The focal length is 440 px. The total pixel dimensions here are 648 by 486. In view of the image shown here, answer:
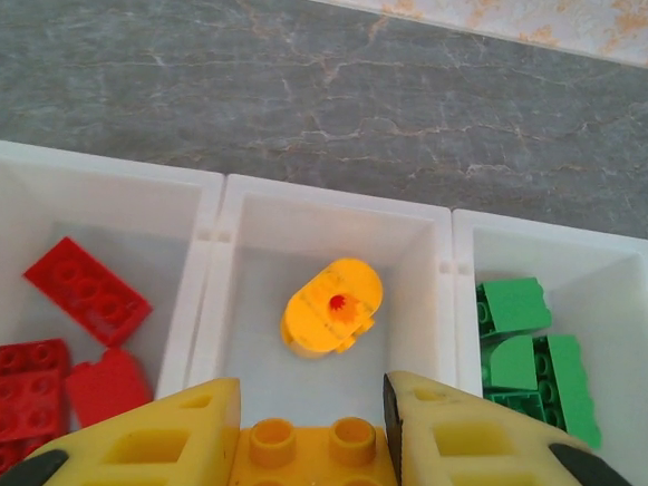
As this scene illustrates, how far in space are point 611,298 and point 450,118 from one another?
7.32 inches

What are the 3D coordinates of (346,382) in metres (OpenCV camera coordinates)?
(0.014, 0.085, 0.269)

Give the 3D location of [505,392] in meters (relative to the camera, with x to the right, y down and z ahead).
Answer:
(0.106, 0.087, 0.258)

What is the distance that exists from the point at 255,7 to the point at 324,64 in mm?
83

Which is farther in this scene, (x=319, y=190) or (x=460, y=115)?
(x=460, y=115)

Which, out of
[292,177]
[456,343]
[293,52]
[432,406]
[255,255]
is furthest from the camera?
[293,52]

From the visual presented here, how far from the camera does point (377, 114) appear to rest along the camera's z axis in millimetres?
354

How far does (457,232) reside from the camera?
23.1cm

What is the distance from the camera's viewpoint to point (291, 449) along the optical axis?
8.2cm

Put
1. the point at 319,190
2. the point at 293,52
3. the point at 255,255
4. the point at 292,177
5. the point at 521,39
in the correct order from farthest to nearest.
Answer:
1. the point at 521,39
2. the point at 293,52
3. the point at 292,177
4. the point at 255,255
5. the point at 319,190

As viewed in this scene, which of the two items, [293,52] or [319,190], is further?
[293,52]

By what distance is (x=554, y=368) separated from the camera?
26.1 centimetres

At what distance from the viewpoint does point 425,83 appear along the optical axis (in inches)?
14.82

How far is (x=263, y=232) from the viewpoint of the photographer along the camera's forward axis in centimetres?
25.2

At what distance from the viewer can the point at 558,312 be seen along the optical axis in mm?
284

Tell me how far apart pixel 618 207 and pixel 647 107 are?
12.7 centimetres

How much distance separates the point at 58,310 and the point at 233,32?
255 millimetres

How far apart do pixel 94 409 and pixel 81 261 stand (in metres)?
0.082

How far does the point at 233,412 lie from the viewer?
0.078m

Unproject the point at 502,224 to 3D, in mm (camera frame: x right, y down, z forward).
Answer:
(97, -10, 239)

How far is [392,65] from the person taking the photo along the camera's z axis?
1.239 ft

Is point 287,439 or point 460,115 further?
point 460,115

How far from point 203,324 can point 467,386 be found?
4.83 inches
